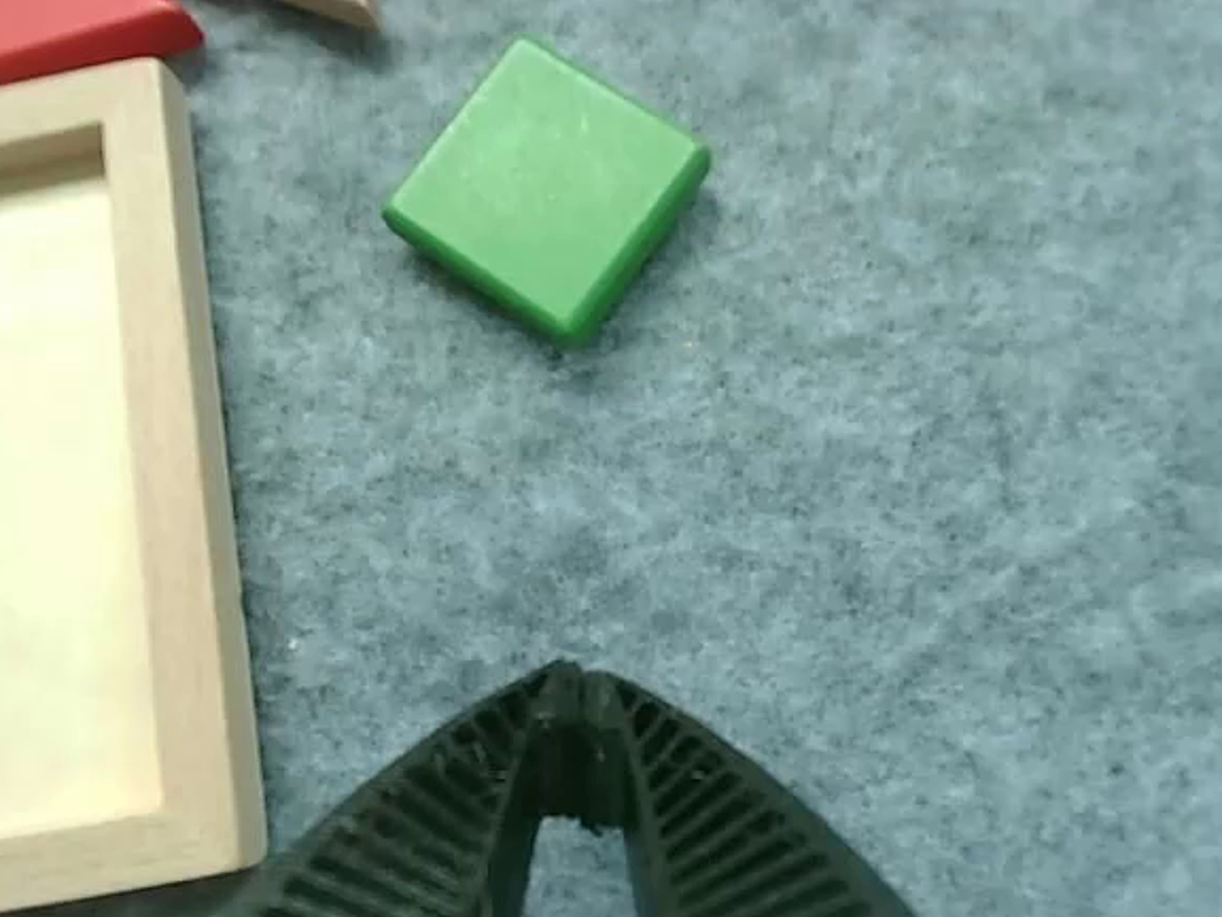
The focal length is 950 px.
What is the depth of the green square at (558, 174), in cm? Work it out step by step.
Physical size ≈ 3.6 cm
Endpoints: (476, 289), (619, 91)
Apparent size = √((619 − 476)² + (289 − 91)²) = 244 px
Distance from the camera = focal length × physical size ÷ apparent size = 950 × 3.6 ÷ 244 = 14.0 cm
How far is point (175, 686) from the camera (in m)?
0.131
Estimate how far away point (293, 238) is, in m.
0.152
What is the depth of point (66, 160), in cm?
15.0
